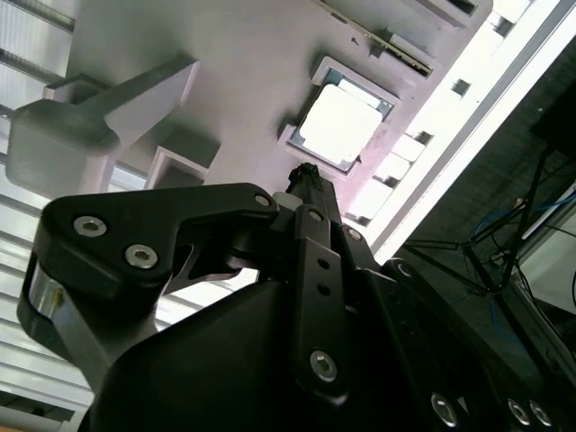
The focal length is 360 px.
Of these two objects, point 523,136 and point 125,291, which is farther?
point 523,136

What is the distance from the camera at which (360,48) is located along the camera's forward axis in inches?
8.62

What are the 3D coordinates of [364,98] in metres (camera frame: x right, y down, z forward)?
(0.049, -0.072, 0.222)

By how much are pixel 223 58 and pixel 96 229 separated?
180mm

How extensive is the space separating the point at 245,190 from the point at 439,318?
71 millimetres

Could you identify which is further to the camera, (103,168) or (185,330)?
(103,168)

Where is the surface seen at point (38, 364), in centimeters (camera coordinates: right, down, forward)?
(-28.5, 17.4, 40.4)

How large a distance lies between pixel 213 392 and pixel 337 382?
22mm

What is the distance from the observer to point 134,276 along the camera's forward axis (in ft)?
0.23

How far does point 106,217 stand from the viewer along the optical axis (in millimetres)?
80

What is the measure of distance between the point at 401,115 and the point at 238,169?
0.398ft

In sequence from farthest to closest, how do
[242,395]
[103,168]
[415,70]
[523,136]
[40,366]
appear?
[523,136]
[40,366]
[415,70]
[103,168]
[242,395]

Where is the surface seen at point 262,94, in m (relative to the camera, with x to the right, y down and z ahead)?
(-0.016, -0.078, 0.236)

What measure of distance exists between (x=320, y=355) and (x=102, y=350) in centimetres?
4.1

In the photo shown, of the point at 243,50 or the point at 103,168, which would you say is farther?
the point at 243,50

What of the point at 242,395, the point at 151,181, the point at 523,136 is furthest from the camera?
the point at 523,136

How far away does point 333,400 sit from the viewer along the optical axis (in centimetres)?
6.1

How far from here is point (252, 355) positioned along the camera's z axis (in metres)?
0.07

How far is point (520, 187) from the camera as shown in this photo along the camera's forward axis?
118.7 centimetres

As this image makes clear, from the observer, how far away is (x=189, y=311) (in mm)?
354

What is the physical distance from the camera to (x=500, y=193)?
1201mm

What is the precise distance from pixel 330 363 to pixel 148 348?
1.30 inches

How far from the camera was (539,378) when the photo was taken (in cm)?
166.5
